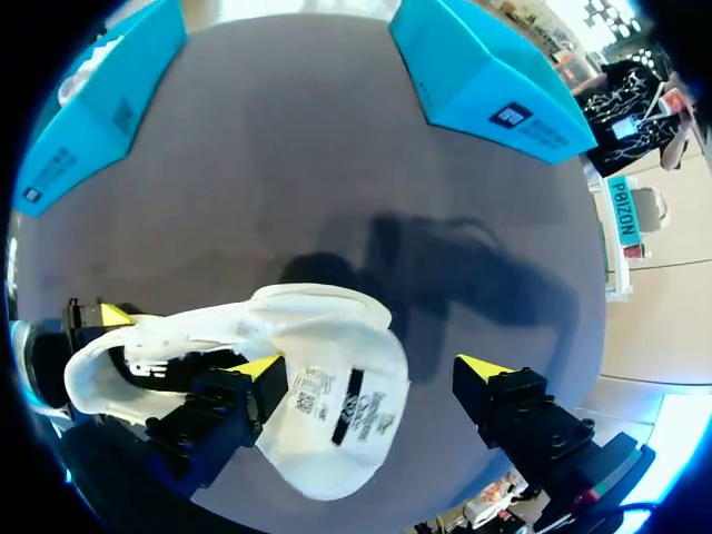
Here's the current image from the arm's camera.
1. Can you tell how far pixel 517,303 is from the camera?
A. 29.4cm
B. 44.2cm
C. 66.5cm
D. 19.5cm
A
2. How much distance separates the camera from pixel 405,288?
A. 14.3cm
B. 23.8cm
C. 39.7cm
B
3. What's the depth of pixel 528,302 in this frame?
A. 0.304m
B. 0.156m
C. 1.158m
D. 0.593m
A
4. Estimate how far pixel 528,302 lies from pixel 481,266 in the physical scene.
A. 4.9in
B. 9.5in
A
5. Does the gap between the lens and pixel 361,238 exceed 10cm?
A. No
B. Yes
B
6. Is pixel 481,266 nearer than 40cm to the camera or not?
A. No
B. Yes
B
